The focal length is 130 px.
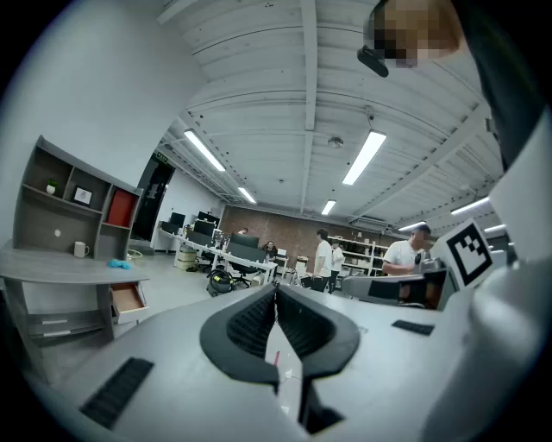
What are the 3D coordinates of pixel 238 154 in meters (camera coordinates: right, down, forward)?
(-0.836, -1.553, 2.726)

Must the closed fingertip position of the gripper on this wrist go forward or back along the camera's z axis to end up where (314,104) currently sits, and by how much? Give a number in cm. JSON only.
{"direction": "forward", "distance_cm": 102.7}

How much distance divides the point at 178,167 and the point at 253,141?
3.050m

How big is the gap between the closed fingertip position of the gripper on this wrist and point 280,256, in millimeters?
4794

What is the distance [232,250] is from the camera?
2521 millimetres

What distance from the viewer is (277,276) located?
425.0cm

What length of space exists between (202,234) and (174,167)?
2645 millimetres

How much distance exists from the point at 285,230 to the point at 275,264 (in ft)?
8.156

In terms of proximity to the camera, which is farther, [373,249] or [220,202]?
[220,202]

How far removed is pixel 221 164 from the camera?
246.1 centimetres

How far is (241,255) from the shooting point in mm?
2462

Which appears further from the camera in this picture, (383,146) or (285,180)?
(285,180)

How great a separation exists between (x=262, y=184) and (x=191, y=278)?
10.601ft

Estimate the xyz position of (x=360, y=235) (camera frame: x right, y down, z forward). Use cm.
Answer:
(338.6, 54.8, 459.2)

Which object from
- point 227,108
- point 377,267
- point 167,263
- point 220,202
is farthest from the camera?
point 220,202

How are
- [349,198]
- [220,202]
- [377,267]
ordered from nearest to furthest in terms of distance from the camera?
[349,198] < [377,267] < [220,202]

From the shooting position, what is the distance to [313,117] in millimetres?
1299

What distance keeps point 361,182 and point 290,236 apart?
317.7 centimetres

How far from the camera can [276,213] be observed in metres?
5.297

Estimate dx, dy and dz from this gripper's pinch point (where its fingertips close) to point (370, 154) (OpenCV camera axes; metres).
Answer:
(1.226, -0.925, 1.228)

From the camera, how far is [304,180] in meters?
2.899

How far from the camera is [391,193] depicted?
245.6cm

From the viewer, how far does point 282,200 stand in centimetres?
489.4

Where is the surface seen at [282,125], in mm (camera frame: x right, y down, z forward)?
(119, -1499, 1750)

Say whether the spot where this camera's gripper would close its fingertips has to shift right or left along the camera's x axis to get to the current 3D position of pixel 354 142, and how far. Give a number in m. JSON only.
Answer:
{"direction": "right", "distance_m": 1.262}

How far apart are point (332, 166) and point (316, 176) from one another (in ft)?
1.763

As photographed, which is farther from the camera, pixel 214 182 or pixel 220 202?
pixel 220 202
